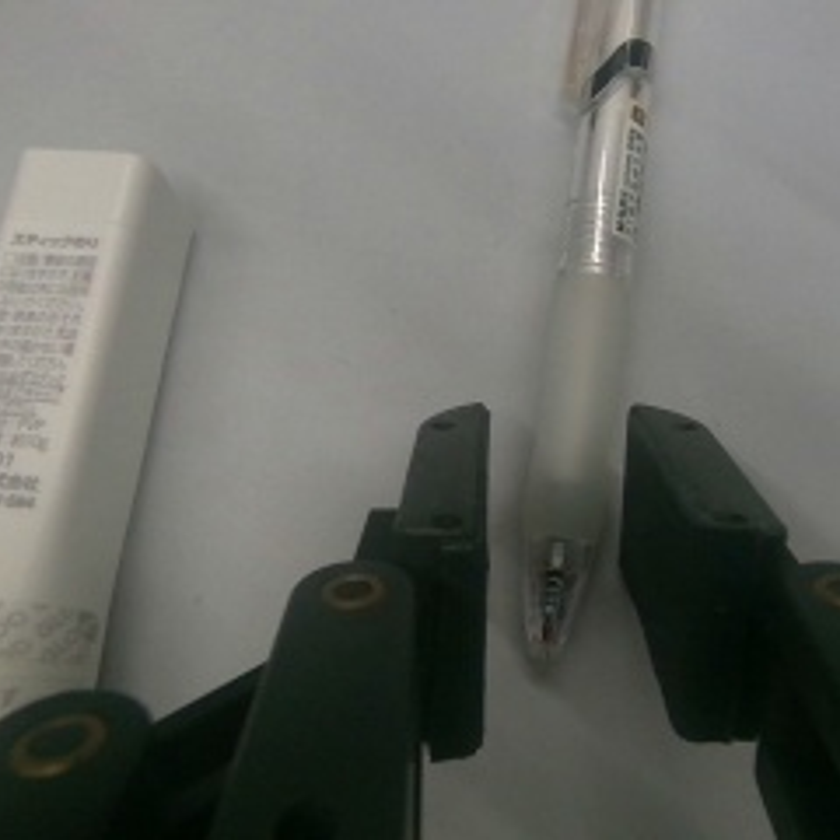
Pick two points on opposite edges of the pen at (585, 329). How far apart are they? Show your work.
Physical span ≈ 1.2 cm
Endpoints: (546, 325), (623, 333)
Span in pixels = √((623 − 546)² + (333 − 325)²) = 77 px
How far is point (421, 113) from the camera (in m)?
0.132
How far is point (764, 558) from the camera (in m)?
0.071
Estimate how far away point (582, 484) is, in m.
0.107
